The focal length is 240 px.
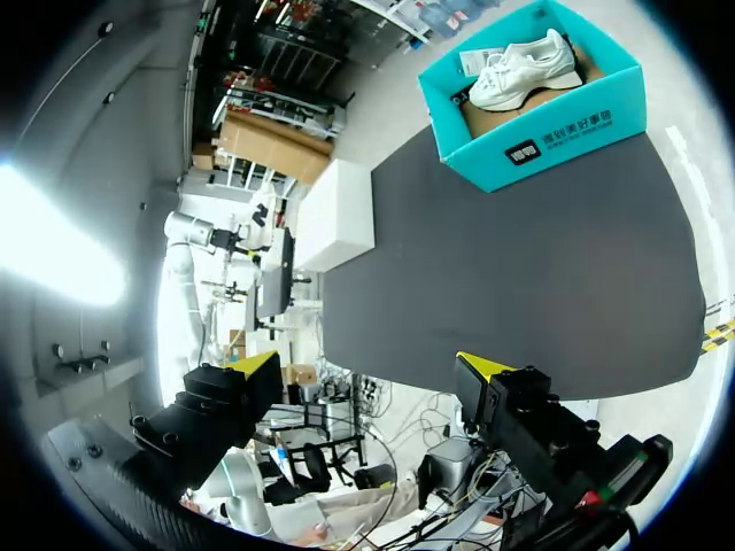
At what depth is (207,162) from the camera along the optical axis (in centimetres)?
364.5

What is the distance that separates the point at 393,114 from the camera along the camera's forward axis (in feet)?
6.923

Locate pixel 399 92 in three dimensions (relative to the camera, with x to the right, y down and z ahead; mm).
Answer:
(312, -1890, 2057)

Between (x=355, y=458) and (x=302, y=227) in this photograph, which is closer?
(x=302, y=227)

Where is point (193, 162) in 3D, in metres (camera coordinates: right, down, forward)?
(-3.553, -2.189, 3.590)

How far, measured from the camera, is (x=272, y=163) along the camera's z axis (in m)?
3.377

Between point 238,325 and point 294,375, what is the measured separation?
1817 mm

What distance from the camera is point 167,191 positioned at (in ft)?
11.393

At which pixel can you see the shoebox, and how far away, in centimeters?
(540, 125), 23.8 centimeters

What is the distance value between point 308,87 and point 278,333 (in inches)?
171.54

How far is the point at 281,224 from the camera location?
16.041 ft

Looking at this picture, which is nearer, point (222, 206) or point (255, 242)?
point (255, 242)

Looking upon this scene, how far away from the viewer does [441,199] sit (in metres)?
0.557

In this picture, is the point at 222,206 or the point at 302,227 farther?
the point at 222,206

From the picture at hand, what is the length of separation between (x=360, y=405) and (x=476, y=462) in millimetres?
1326

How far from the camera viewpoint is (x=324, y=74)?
123.34 inches

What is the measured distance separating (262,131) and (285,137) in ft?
1.195

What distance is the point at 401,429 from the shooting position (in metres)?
1.539
